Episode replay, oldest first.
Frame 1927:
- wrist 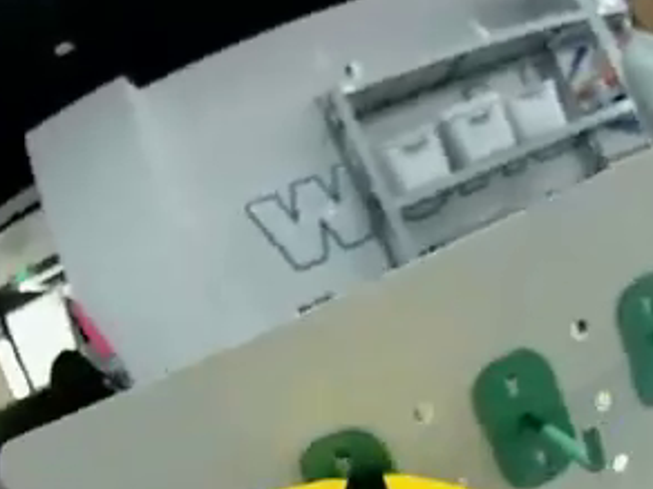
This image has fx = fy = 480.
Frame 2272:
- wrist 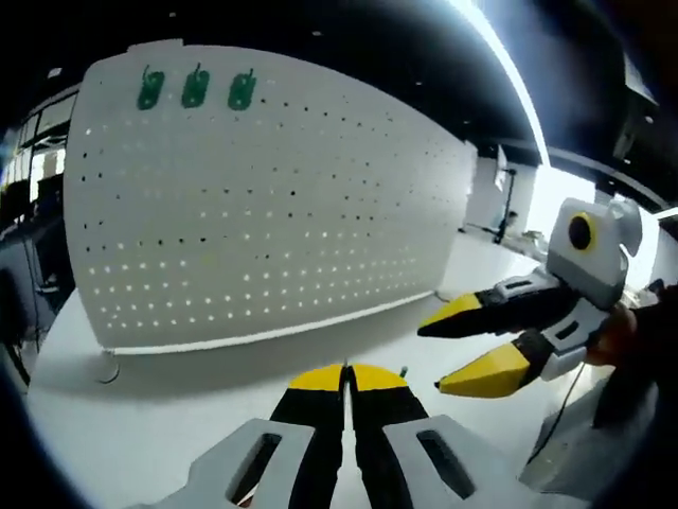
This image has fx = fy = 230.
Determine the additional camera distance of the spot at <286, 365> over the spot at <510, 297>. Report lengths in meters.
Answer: I'd say 0.13 meters.
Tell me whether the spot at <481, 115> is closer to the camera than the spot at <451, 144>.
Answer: no
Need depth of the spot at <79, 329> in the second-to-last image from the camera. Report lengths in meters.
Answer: It's about 2.19 meters away.
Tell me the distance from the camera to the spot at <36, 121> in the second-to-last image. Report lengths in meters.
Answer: I'd say 2.49 meters.
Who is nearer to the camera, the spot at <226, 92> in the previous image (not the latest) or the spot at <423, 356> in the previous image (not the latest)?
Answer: The spot at <423, 356> in the previous image (not the latest) is closer.
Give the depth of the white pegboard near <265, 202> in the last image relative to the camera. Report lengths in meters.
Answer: Maybe 0.23 meters.
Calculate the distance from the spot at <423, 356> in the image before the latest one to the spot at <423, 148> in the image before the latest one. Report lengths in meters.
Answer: 1.99 meters
